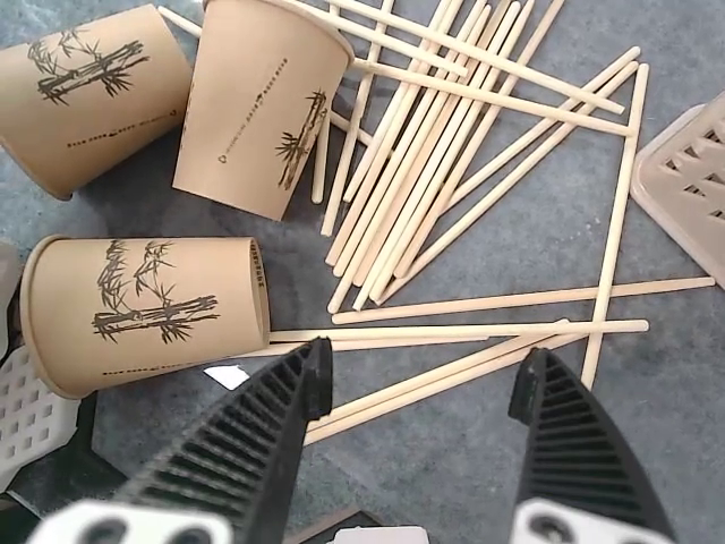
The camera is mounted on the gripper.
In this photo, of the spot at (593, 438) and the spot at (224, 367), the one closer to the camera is the spot at (593, 438).
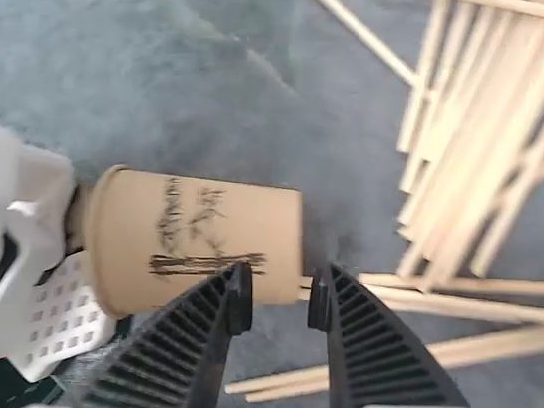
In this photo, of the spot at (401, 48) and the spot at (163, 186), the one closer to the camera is the spot at (163, 186).
